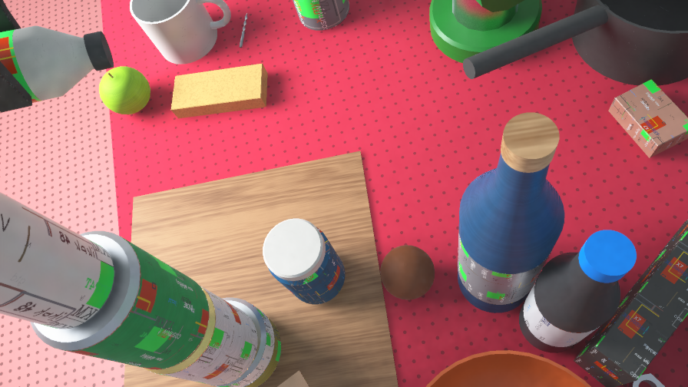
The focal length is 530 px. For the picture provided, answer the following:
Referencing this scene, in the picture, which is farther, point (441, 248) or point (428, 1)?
point (428, 1)

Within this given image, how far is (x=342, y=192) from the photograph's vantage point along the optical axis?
2.097 feet

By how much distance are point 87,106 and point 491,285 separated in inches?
65.61

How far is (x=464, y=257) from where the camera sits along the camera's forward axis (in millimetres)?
454

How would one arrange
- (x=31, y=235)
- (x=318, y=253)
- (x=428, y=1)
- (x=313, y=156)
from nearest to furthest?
(x=31, y=235) → (x=318, y=253) → (x=313, y=156) → (x=428, y=1)

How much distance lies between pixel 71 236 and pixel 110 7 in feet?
2.255

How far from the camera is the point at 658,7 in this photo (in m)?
0.661

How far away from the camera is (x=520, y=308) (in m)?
0.550

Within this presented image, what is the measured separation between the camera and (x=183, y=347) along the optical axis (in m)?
0.385

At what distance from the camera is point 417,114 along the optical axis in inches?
26.28

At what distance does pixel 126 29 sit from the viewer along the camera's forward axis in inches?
32.47

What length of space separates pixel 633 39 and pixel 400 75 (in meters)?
0.267

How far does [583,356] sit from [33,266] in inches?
17.61

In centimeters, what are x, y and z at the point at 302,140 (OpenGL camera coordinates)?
(-5.3, 6.7, -68.2)

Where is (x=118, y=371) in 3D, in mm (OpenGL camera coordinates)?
(-578, -456, -1369)

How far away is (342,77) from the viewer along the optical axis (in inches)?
28.01

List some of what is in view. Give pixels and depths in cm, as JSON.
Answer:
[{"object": "can", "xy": [138, 312], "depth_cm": 32.2}, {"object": "ball", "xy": [407, 272], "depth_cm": 53.1}, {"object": "bottle", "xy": [510, 218], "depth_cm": 35.9}]

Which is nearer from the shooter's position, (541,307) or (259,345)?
(541,307)
